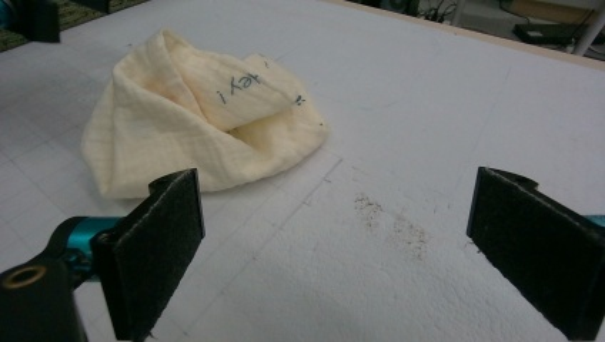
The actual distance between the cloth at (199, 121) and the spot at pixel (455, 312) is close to 17.1 centimetres.
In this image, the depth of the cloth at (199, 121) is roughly 18.3 centimetres.
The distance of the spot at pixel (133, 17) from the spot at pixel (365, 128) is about 36.0 centimetres.
